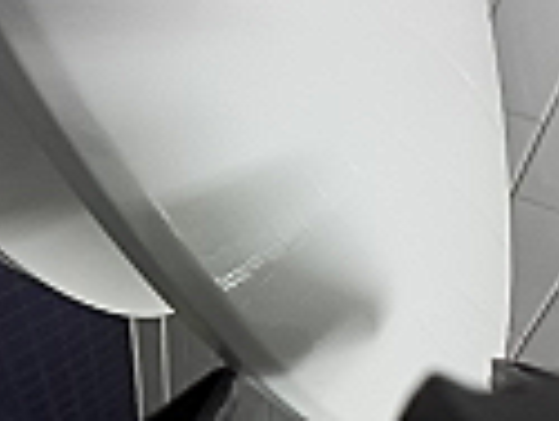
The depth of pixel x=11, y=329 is 28.4 in.
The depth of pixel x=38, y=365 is 31.1 in.
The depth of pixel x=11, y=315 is 28.3 in.
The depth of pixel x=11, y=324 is 28.3 in.
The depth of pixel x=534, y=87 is 14.0 in.
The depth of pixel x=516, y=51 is 14.0 in.
